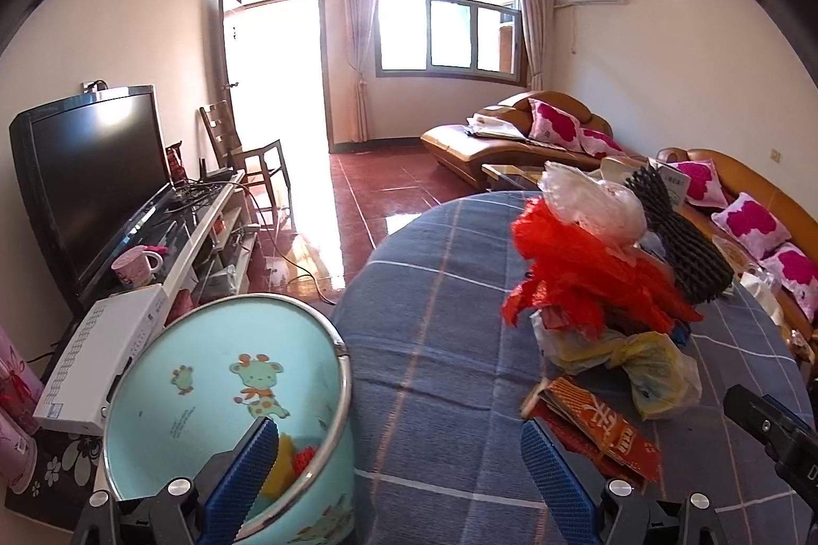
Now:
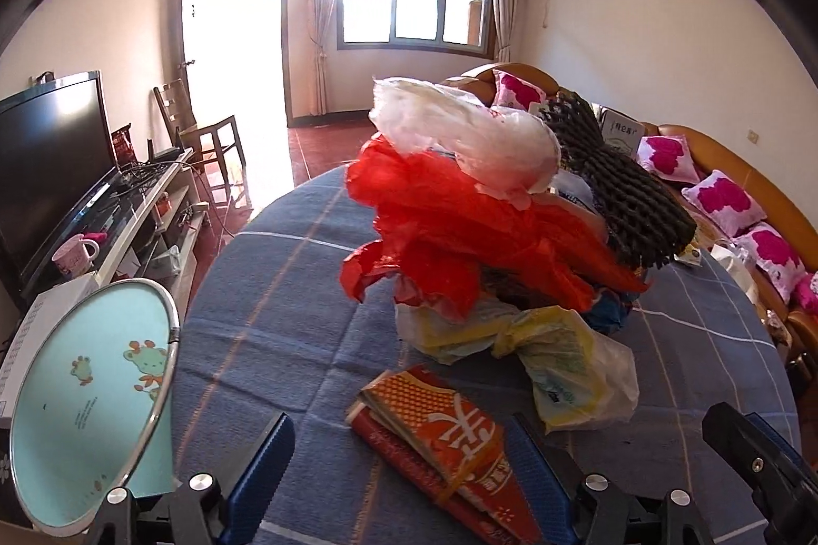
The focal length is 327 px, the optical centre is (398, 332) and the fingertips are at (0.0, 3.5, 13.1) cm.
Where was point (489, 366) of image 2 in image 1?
[597, 375]
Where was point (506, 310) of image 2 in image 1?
[615, 335]
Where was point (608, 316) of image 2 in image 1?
[677, 338]
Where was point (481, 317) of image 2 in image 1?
[601, 339]
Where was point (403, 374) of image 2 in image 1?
[562, 379]
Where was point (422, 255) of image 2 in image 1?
[572, 295]
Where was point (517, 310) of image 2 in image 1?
[622, 334]
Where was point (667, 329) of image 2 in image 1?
[710, 349]
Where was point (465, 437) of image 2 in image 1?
[603, 420]
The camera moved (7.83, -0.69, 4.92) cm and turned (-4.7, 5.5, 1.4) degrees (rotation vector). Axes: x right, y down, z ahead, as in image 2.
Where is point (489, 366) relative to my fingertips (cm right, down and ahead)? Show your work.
Match in image 1: (597, 375)
Lens distortion: too large to triangulate
Estimated depth ≈ 16.8 cm
Right of the camera = (x - centre x) * depth / focal length = (489 - 398) * 16.8 / 327 = 4.7 cm
Down from the camera = (y - centre y) * depth / focal length = (366 - 332) * 16.8 / 327 = 1.7 cm
Offset = (right, down, depth) - fingertips = (4.7, 1.7, 16.8) - (0.0, 3.5, 13.1) = (4.7, -1.8, 3.7) cm
Would closing now pinch that exact spot? no
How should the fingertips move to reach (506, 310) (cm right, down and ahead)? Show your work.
Match in image 1: (615, 335)
Lens distortion: too large to triangulate
Estimated depth ≈ 14.5 cm
Right of the camera ≈ 5.0 cm
Down from the camera ≈ -1.0 cm
Offset = (right, down, depth) - fingertips = (5.0, -1.0, 14.5) - (0.0, 3.5, 13.1) = (5.0, -4.5, 1.4) cm
Would closing now pinch that exact spot? no
